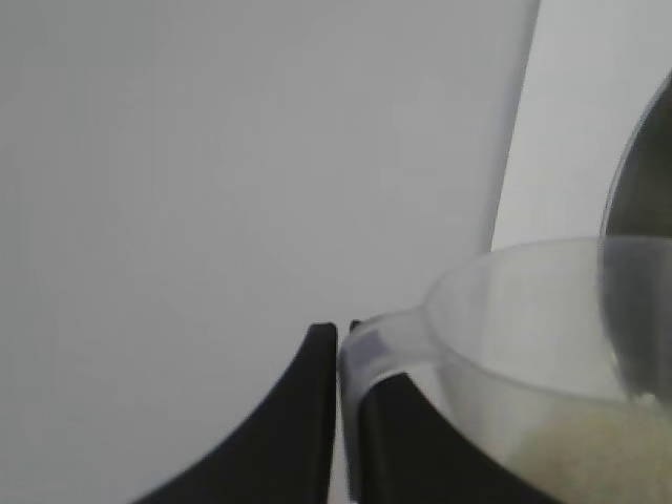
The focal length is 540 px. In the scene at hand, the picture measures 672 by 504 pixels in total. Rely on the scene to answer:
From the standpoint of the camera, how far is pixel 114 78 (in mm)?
404

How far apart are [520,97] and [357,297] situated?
0.230 metres

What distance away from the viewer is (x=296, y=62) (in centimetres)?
43.5

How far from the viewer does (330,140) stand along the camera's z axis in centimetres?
42.7

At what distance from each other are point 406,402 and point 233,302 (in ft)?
1.019

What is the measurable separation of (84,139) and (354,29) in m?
0.228

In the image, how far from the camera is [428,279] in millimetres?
420

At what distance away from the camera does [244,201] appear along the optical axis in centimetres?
40.3

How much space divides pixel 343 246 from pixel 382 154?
8.2 centimetres

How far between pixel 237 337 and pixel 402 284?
5.06 inches

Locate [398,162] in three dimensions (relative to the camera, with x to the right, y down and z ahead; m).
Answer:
(0.045, -0.061, 0.436)

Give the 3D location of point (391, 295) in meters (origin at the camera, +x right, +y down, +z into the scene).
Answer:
(0.037, 0.043, 0.411)

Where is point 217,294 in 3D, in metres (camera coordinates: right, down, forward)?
(-0.088, 0.039, 0.384)

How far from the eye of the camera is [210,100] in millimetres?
415

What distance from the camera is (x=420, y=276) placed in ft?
1.376

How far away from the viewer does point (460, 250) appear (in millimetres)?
431

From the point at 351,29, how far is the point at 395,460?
431mm

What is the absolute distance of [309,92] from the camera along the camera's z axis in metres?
0.432
